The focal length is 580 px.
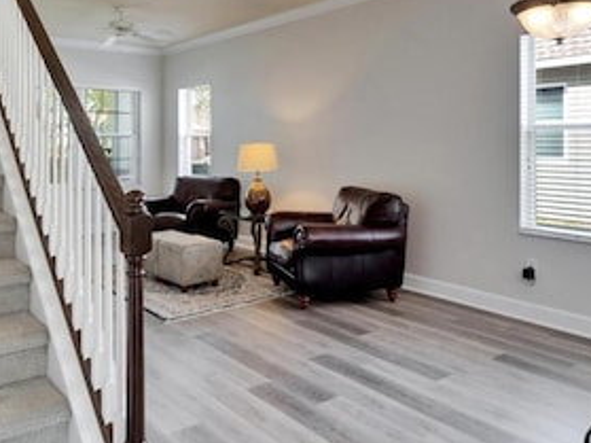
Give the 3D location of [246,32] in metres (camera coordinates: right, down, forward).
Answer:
(-0.59, -2.28, 6.74)

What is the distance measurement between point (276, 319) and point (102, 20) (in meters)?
4.14

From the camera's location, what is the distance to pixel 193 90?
7.84 metres

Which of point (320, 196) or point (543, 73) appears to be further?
point (320, 196)

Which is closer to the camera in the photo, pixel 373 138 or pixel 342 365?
pixel 342 365

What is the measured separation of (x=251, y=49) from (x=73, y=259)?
5002 mm

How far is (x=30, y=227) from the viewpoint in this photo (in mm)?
2565

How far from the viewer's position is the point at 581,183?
409 cm

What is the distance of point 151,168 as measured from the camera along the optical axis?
8.45m

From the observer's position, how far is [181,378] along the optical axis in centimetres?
333

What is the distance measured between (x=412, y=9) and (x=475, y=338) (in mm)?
2726

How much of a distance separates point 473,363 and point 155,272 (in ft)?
9.62

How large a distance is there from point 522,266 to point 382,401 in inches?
74.3

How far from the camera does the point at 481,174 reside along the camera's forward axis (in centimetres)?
458

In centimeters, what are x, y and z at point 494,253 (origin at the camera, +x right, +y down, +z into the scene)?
(150, 21, 457)

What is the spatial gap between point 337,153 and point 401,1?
1.60 m

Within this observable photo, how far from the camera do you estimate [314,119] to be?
19.8 feet

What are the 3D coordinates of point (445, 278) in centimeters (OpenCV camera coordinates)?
(122, 44, 494)

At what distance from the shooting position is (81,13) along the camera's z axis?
603cm

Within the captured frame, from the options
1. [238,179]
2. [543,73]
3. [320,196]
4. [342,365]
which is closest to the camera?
[342,365]

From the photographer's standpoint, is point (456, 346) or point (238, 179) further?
point (238, 179)

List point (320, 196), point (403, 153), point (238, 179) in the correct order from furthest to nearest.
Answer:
point (238, 179), point (320, 196), point (403, 153)

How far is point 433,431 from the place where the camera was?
2.83 m
